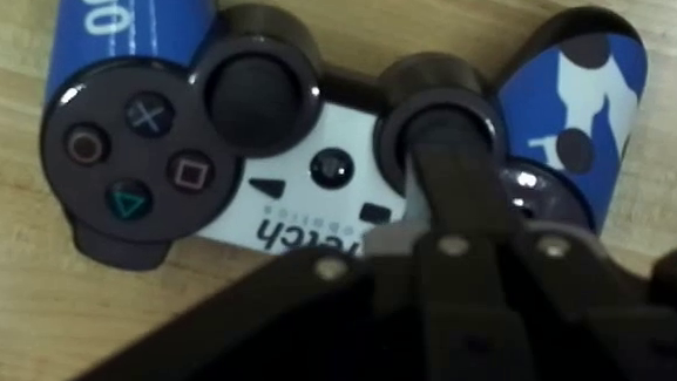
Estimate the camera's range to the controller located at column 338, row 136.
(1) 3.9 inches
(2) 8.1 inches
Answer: (2) 8.1 inches
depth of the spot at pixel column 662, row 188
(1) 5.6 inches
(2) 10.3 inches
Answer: (2) 10.3 inches
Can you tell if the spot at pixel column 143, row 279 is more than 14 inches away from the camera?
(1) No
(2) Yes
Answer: (1) No
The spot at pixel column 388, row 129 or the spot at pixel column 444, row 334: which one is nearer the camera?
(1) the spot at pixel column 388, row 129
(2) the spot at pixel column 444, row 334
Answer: (2) the spot at pixel column 444, row 334
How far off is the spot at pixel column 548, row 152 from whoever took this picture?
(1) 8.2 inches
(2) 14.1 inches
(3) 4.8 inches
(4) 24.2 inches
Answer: (1) 8.2 inches
